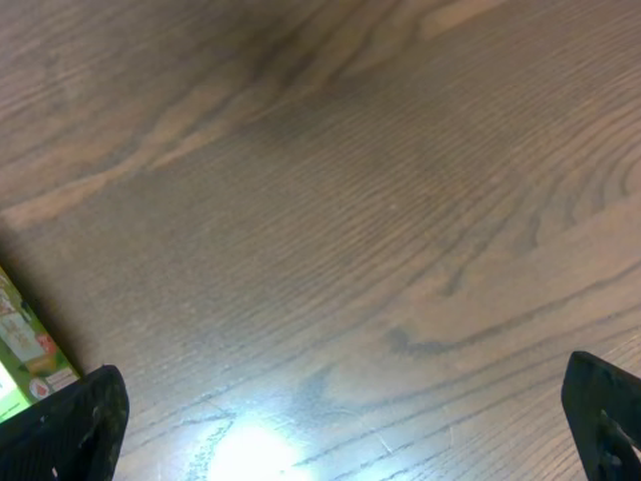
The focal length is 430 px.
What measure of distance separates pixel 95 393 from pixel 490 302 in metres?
0.287

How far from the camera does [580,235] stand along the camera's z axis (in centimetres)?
32.5

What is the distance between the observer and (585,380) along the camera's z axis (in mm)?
86

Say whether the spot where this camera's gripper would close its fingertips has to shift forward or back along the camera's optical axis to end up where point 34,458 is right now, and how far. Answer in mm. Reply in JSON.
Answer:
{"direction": "back", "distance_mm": 25}

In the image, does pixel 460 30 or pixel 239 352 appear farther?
pixel 460 30

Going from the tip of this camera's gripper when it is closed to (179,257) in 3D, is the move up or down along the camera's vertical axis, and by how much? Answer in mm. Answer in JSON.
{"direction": "up", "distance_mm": 23}

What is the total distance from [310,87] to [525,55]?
171 millimetres

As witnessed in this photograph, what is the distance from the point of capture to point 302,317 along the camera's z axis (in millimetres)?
308

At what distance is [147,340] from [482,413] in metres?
0.245

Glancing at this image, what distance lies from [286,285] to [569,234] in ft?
0.717

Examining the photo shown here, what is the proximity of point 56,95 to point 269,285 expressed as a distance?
199 mm

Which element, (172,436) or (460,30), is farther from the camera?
(460,30)

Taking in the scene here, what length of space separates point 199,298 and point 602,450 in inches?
10.35

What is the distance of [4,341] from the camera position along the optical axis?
0.254 meters

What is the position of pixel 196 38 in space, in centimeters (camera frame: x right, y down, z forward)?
(-8.9, -14.6, 31.4)

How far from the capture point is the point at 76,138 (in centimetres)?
30.5

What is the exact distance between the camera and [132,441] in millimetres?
297

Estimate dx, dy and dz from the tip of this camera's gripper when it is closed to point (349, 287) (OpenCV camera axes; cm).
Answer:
(1.8, 0.0, 21.7)

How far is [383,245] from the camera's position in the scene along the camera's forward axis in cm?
31.5

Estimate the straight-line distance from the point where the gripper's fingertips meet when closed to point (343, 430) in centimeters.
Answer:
23.4

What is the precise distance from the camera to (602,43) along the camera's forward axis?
1.097 feet

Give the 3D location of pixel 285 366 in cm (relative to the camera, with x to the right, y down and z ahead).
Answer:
(-2.4, 8.9, 30.6)

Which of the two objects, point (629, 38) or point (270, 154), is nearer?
point (270, 154)

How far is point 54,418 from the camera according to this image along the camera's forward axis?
0.074 meters

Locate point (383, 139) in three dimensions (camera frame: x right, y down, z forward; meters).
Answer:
(0.047, -0.075, 0.319)
